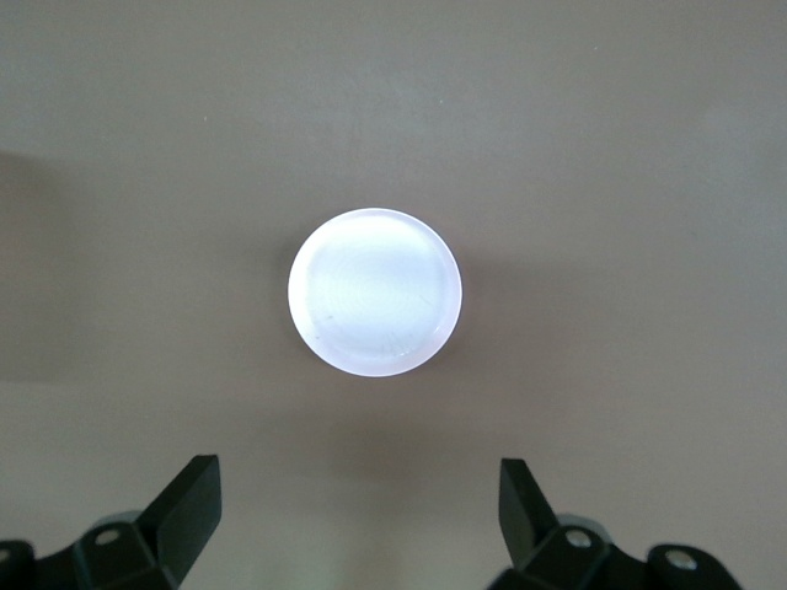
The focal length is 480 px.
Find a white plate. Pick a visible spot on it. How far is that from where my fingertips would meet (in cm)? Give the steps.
Where the fingertips would meet: at (365, 470), depth ≈ 16.4 cm
White plate: at (375, 283), depth ≈ 51.8 cm
Ahead = object depth − fingertip depth = 51.8 − 16.4 = 35.4 cm
Right of the fingertips ≈ -1.2 cm
Down from the fingertips ≈ -7.5 cm
Total distance = √(ahead² + right² + down²) = √(35.4² + (-1.2)² + (-7.5)²) = 36.2 cm
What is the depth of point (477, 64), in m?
0.468
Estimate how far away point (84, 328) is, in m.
0.535
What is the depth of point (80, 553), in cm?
10.1
